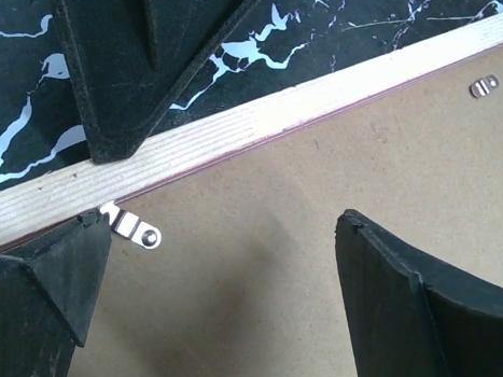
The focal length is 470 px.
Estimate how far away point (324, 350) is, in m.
0.169
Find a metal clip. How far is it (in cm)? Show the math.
Pixel: (125, 223)
Edge pixels: (99, 208), (159, 244)
Size in pixels = √((159 - 99)² + (244 - 208)²) = 70 px
Actual size ≈ 2.3 cm
Depth = focal length × actual size / size in pixels = 470 × 2.3 / 70 = 15.4 cm
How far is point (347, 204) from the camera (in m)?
0.189
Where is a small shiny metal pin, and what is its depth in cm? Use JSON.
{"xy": [484, 86], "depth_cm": 23.7}
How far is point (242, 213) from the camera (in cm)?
17.2
